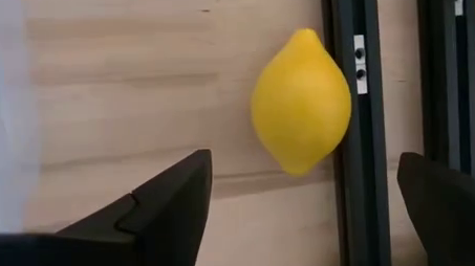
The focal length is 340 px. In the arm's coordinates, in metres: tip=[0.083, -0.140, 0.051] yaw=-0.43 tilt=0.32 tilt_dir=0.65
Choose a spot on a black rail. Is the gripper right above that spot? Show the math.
Black rail: at (349, 73)
Where the gripper would land: (281, 145)
Error right in the image ~ 0.035 m
Error up in the image ~ 0.031 m
Image right, in the arm's axes = (cos(yaw), sin(yaw)) = (cos(-0.43), sin(-0.43)) = (0.909, -0.417)
Image up, in the arm's axes = (-sin(yaw), cos(yaw)) = (0.417, 0.909)
Move = error right * image right + error up * image up = 0.035 * (0.909, -0.417) + 0.031 * (0.417, 0.909) = (0.045, 0.014) m
New position = tip + move = (0.083, -0.140) + (0.045, 0.014) = (0.128, -0.126) m
Distance to move = sqrt(0.045**2 + 0.014**2) = 0.047 m
Lined up (within 0.02 m)? 0.047 >= 0.02, so no
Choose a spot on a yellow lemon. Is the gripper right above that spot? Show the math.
Yellow lemon: at (301, 103)
Where the gripper would land: (281, 145)
Error right in the image ~ 0.008 m
Error up in the image ~ 0.018 m
Image right, in the arm's axes = (cos(yaw), sin(yaw)) = (cos(-0.43), sin(-0.43)) = (0.909, -0.417)
Image up, in the arm's axes = (-sin(yaw), cos(yaw)) = (0.417, 0.909)
Move = error right * image right + error up * image up = 0.008 * (0.909, -0.417) + 0.018 * (0.417, 0.909) = (0.015, 0.013) m
New position = tip + move = (0.083, -0.140) + (0.015, 0.013) = (0.098, -0.127) m
Distance to move = sqrt(0.015**2 + 0.013**2) = 0.01985 m
Lined up (within 0.02 m)? 0.01985 < 0.02, so yes
